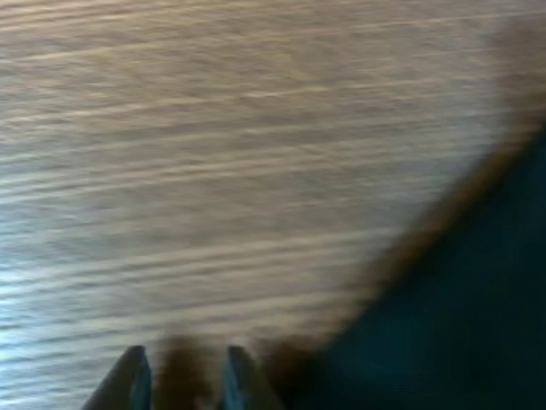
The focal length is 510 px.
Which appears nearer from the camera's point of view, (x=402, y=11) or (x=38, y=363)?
(x=38, y=363)

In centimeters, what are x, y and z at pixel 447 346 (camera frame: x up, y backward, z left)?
(-2.9, -11.3, -3.5)

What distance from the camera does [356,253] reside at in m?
0.116

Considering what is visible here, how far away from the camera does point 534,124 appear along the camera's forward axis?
128 mm

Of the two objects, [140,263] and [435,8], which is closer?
[140,263]

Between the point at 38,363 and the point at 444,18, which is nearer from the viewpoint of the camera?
the point at 38,363

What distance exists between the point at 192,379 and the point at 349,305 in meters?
0.037

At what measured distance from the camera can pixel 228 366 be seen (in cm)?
8.4

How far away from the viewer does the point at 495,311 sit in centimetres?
11.6

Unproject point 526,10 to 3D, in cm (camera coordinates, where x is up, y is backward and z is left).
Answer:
(4.8, -13.4, -6.1)

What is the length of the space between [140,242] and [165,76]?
40mm

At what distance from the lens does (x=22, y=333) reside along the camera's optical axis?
0.336 feet

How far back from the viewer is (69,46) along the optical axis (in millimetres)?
115

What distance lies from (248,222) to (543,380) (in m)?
0.068

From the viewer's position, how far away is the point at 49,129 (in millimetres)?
111

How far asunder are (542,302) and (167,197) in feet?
0.273

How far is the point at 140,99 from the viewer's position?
0.378ft

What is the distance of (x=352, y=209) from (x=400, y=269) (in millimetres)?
17

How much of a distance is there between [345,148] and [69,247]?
6.6cm

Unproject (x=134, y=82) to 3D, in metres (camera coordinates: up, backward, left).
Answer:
(0.029, -0.116, 0.033)

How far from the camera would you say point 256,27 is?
123 mm
